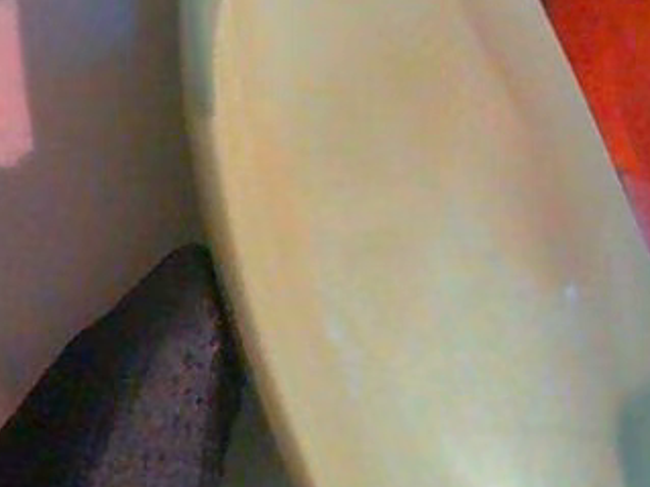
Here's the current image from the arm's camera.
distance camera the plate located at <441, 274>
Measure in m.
0.157
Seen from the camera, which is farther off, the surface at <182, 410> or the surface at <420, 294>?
surface at <420, 294>
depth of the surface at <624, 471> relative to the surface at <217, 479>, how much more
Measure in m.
0.112
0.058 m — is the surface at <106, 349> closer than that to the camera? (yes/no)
no
